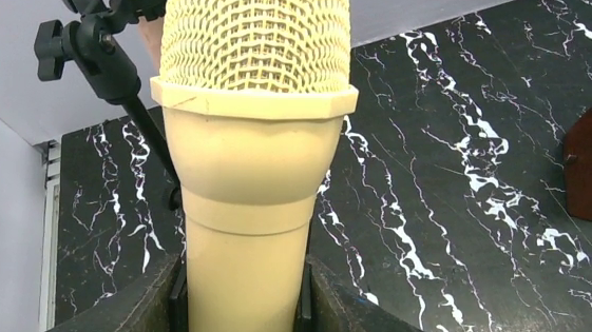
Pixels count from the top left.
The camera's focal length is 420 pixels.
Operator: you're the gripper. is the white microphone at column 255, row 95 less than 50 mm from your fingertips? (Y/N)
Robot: N.
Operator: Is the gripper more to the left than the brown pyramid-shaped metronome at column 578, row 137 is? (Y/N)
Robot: Y.
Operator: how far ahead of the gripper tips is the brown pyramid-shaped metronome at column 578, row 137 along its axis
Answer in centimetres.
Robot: About 23.6 cm.
